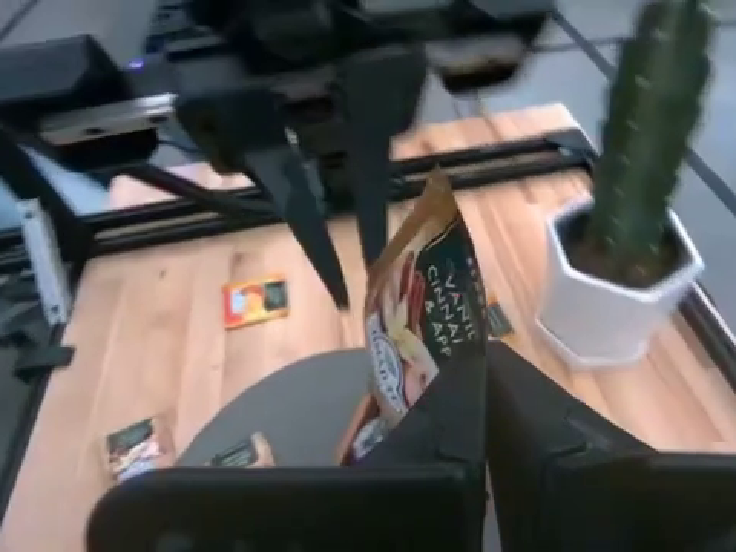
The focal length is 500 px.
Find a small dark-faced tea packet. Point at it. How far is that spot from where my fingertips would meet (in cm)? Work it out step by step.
Where the fingertips would meet: pixel (482, 363), depth ≈ 10.9 cm
Small dark-faced tea packet: pixel (137, 446), depth ≈ 49.2 cm
Forward = object depth - fingertip depth = 49.2 - 10.9 = 38.3 cm
Right of the fingertips ≈ -30.8 cm
Down from the fingertips ≈ 15.0 cm
Straight-line distance = √(forward² + right² + down²) = √(38.3² + (-30.8)² + 15.0²) = 51.4 cm
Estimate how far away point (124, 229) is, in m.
0.695
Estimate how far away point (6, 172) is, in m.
0.567
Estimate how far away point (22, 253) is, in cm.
66.5
